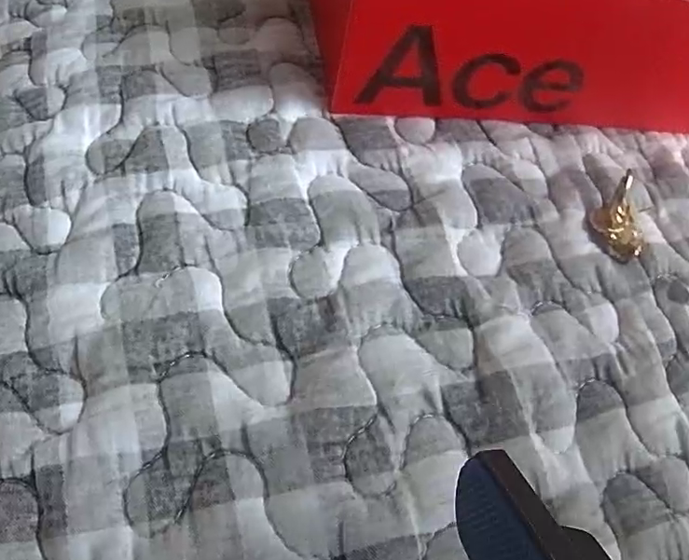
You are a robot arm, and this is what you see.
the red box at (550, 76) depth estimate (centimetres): 20
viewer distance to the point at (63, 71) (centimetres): 20
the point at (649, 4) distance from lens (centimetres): 18
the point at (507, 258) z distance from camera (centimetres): 19
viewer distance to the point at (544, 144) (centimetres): 22
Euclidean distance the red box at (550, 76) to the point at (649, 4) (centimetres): 4
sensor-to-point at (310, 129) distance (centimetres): 20
